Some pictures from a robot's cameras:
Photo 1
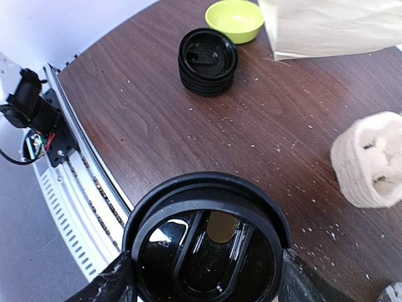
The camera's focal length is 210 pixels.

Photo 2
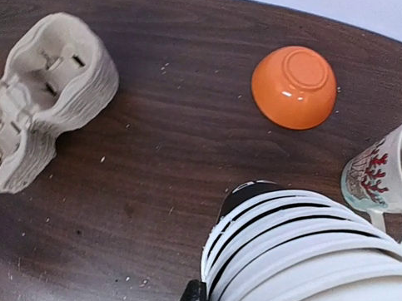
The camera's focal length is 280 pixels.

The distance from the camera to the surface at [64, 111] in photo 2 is 25.5 centimeters.
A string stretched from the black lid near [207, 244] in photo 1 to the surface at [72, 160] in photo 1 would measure 34.2 centimeters.
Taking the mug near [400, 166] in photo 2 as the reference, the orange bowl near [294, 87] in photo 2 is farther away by 11.3 centimeters.
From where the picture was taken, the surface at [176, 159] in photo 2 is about 34.4 centimeters away.
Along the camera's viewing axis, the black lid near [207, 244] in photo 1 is 9.0 centimeters out.
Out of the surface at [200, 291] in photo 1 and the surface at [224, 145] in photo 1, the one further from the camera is the surface at [224, 145] in photo 1.
